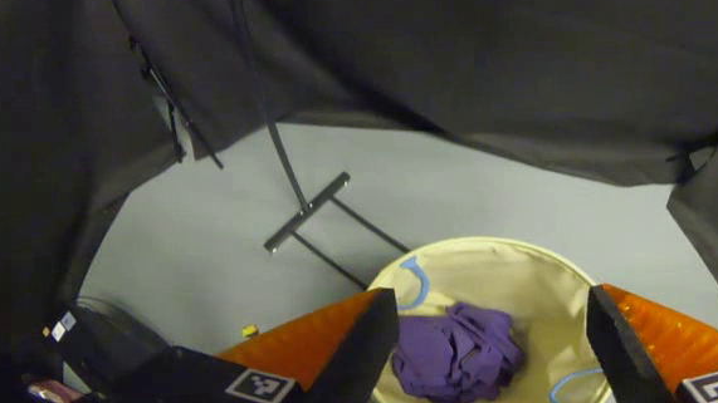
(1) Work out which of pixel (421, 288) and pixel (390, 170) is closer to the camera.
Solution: pixel (421, 288)
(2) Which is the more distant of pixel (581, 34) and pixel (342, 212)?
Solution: pixel (342, 212)
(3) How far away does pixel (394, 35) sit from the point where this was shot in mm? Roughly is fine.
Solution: 693 mm
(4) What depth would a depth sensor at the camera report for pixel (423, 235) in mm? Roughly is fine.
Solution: 971 mm
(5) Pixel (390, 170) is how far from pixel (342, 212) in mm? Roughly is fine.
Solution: 182 mm
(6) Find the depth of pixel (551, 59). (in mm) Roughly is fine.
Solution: 621 mm
